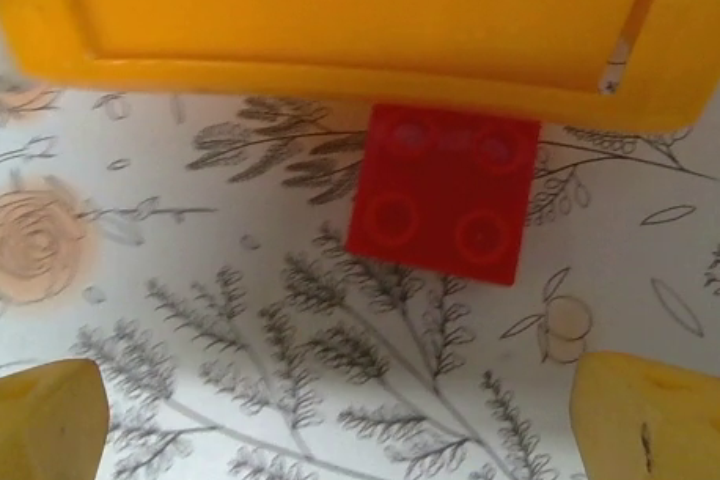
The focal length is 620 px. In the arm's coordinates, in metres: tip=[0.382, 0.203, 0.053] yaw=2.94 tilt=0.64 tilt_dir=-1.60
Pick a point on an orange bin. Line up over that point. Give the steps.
Orange bin: at (343, 18)
Spot straight below the gripper: (360, 351)
Offset right in the picture ~ 0.003 m
Offset up in the picture ~ 0.057 m
Picture right, in the arm's axes = (cos(yaw), sin(yaw)) = (cos(2.94), sin(2.94)) = (-0.980, 0.200)
Picture up, in the arm's axes = (-sin(yaw), cos(yaw)) = (-0.200, -0.980)
Move = offset right * picture right + offset up * picture up = 0.003 * (-0.980, 0.200) + 0.057 * (-0.200, -0.980) = (-0.014, -0.055) m
Goal = tip + move = (0.382, 0.203) + (-0.014, -0.055) = (0.368, 0.148) m
Length of the move = sqrt((-0.014)**2 + (-0.055)**2) = 0.057 m
Lined up before moving (within 0.02 m)? 0.057 >= 0.02, so no
